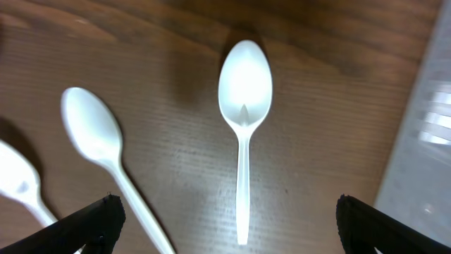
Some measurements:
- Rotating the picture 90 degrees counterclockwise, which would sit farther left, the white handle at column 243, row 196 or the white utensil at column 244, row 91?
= the white utensil
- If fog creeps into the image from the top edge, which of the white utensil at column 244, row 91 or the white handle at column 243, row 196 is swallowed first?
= the white utensil
